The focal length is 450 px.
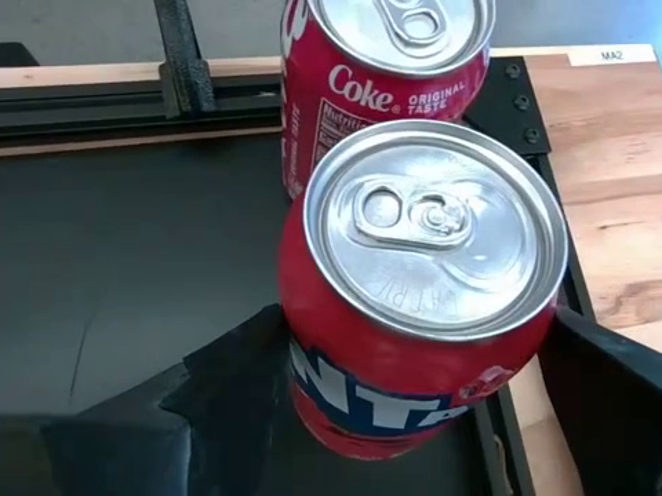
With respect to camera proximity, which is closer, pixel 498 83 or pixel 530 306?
pixel 530 306

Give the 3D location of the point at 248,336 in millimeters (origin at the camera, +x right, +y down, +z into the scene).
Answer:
(-15, 17, 87)

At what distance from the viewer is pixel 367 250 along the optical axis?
8.7 centimetres

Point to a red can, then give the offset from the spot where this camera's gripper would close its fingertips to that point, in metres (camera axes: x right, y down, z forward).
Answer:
(422, 276), offset (-0.001, -0.013, -0.022)

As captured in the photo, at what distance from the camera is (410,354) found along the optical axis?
8.5 cm

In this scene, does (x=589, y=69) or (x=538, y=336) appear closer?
(x=538, y=336)

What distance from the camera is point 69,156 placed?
233 mm

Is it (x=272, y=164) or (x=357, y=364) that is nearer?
(x=357, y=364)

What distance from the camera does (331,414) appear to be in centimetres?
11.7

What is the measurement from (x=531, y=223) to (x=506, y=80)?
0.608 ft

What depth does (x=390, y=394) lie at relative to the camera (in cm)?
9.2

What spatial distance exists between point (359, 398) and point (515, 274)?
4.4 cm

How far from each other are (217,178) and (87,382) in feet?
0.37

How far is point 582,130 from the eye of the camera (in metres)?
0.26

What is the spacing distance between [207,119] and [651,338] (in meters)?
0.27

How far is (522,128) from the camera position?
233mm

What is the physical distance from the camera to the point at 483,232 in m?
0.09

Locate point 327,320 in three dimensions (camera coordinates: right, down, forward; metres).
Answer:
(0.000, 0.015, 0.090)
